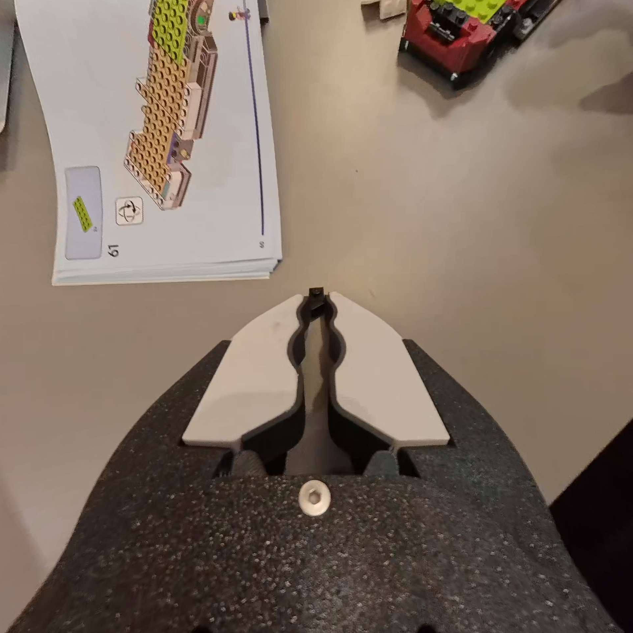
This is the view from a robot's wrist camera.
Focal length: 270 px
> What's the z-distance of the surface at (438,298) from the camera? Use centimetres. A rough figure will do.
14 centimetres
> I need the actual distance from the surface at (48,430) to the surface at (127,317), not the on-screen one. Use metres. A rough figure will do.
0.07 metres
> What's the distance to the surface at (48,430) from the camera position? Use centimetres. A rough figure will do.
14 centimetres
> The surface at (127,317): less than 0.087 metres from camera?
No
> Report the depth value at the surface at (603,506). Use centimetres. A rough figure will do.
16 centimetres
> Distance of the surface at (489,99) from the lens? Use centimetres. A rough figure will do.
16 centimetres
